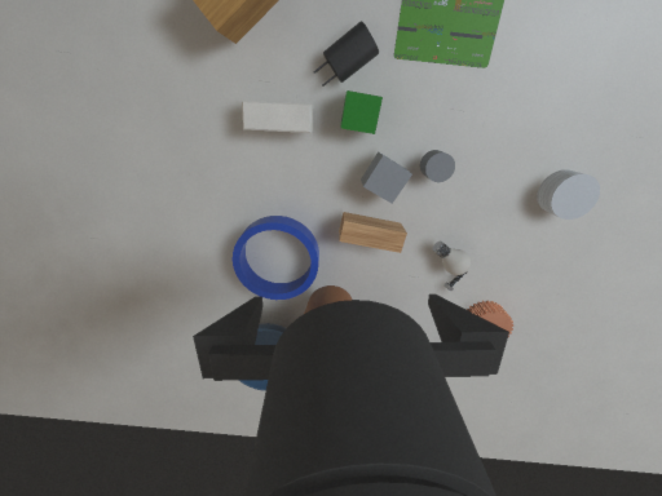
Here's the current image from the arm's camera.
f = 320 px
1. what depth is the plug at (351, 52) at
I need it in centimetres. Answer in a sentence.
The range from the camera to the plug at (351, 52) is 26.9 cm.
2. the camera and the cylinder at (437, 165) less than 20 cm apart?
No
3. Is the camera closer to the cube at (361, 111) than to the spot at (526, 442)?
Yes
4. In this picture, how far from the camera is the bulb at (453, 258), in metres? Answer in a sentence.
The bulb at (453, 258) sits 0.340 m from the camera.
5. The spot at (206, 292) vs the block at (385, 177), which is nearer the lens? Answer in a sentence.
Looking at the spot at (206, 292) and the block at (385, 177), what sits nearer the lens is the block at (385, 177).
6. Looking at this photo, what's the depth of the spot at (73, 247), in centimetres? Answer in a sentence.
The spot at (73, 247) sits 36.1 cm from the camera.
